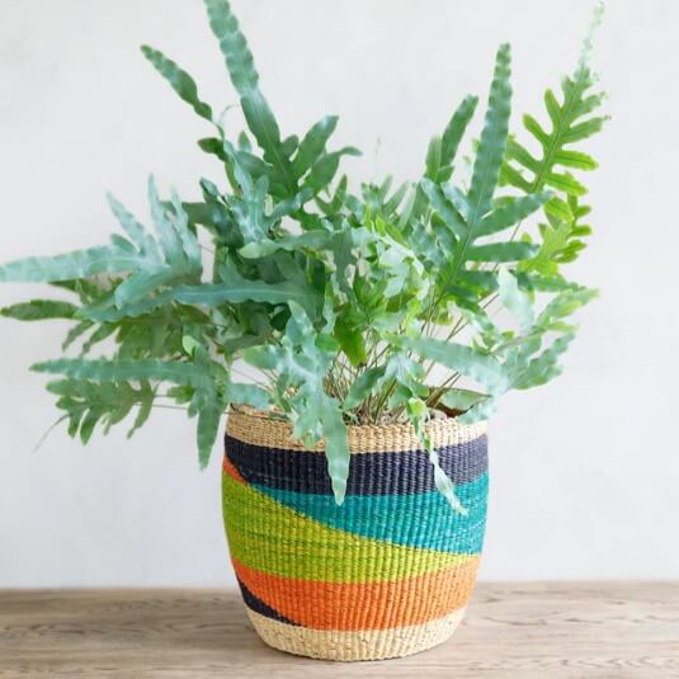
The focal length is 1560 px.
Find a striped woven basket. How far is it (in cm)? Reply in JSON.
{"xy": [358, 541], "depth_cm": 150.1}
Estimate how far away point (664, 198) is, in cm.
178.3
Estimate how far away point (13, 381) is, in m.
1.781
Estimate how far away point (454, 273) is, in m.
1.486
